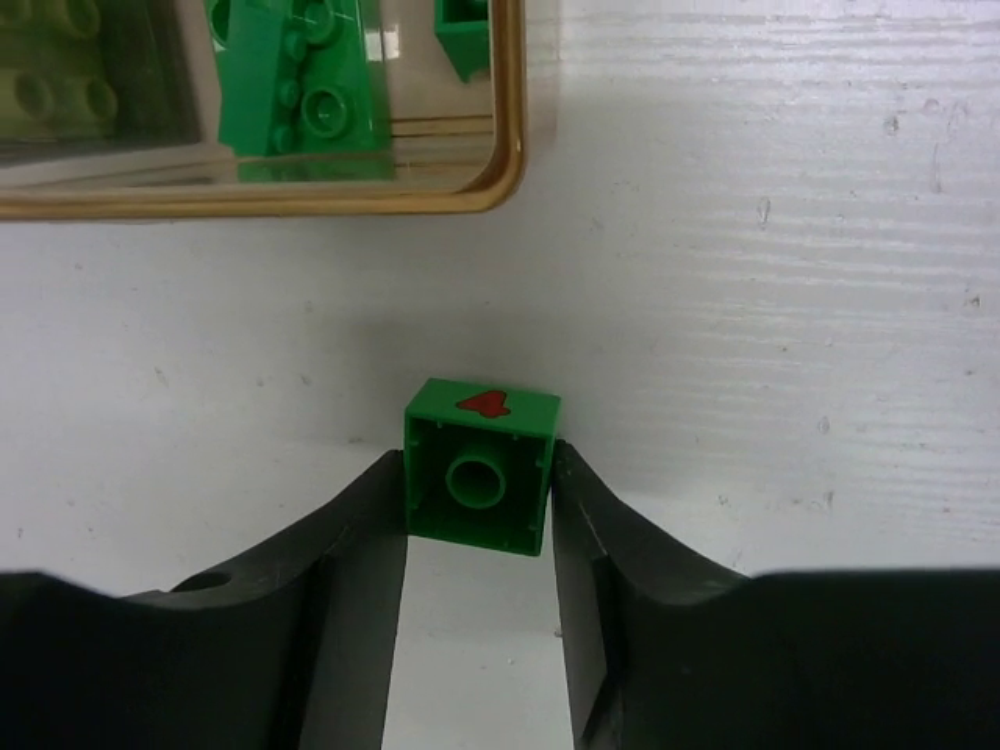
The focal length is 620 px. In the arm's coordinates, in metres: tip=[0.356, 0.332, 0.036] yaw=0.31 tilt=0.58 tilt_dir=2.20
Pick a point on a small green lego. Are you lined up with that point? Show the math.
Small green lego: pixel (480, 441)
Going straight down, the gripper lands at: (481, 459)
Gap right in the picture ≈ 0.002 m
Gap up in the picture ≈ 0.008 m
Picture right, in the arm's axes = (cos(yaw), sin(yaw)) = (cos(0.31), sin(0.31)) = (0.952, 0.305)
Picture up, in the arm's axes = (-sin(yaw), cos(yaw)) = (-0.305, 0.952)
Move = gap right · picture right + gap up · picture up = 0.002 · (0.952, 0.305) + 0.008 · (-0.305, 0.952) = (-0.001, 0.008) m
Goal = tip + move = (0.356, 0.332) + (-0.001, 0.008) = (0.355, 0.340) m
Length of the move = √((-0.001)² + 0.008²) = 0.008 m
Lined up (within 0.02 m)? 0.008 < 0.02, so yes
